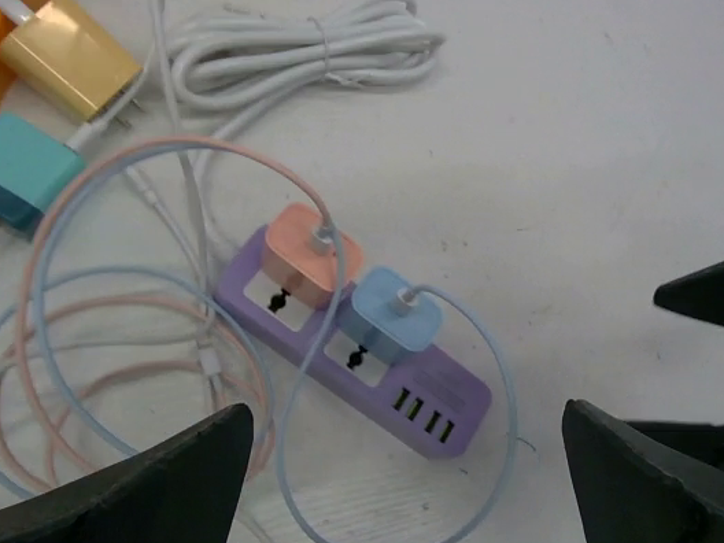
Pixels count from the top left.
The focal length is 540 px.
> Should a gripper that must stay clear of the teal plug at [32, 165] avoid moving right from the purple power strip at [427, 401], as seen by the camera?
no
> If I tell the robot to shift its gripper leftward in the camera frame, will that help it reach the teal plug at [32, 165]?
yes
